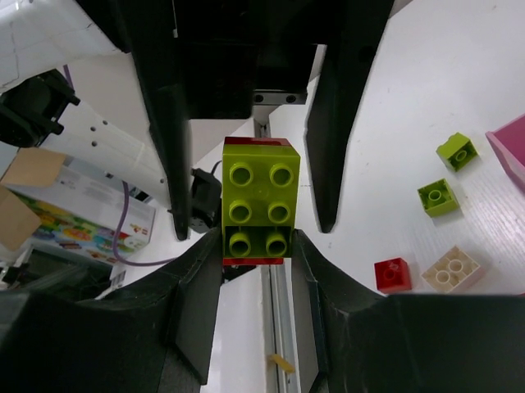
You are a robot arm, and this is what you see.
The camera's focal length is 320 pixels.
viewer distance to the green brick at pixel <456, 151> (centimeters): 36.0
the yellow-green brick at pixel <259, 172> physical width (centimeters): 3.1
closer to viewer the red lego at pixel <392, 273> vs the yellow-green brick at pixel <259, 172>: yellow-green brick
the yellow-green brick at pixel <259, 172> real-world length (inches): 2.0
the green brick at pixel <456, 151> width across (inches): 1.4
